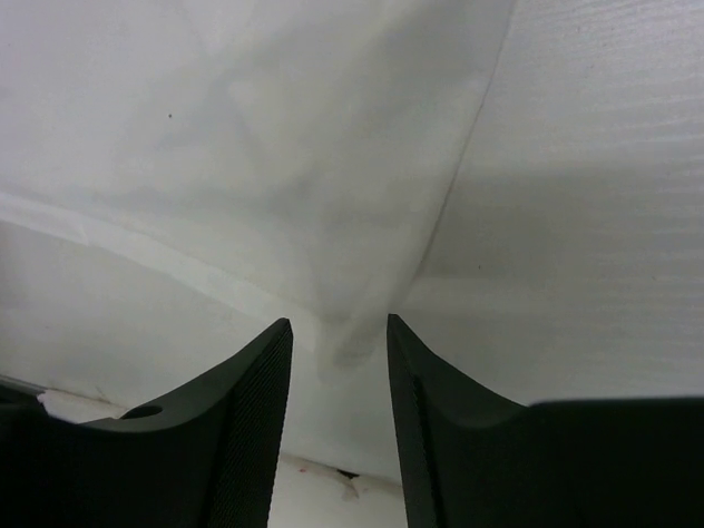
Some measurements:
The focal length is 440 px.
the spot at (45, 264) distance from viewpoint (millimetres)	281
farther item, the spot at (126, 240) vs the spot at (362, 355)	spot at (126, 240)
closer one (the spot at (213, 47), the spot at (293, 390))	spot at (213, 47)
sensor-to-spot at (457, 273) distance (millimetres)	149
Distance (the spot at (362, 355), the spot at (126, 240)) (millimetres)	144
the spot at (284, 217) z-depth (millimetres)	177
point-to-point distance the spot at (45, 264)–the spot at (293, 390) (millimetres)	196
